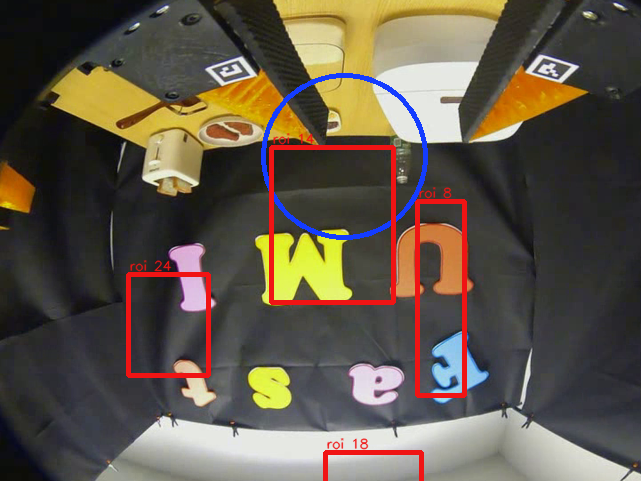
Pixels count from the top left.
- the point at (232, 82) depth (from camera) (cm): 8.2
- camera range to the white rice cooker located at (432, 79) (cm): 28.0
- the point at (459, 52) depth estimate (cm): 23.0
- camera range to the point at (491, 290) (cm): 95.4
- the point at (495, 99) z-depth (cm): 8.7
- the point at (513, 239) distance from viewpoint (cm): 90.7
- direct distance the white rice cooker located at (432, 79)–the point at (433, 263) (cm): 84.1
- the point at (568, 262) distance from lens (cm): 71.9
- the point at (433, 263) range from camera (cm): 99.5
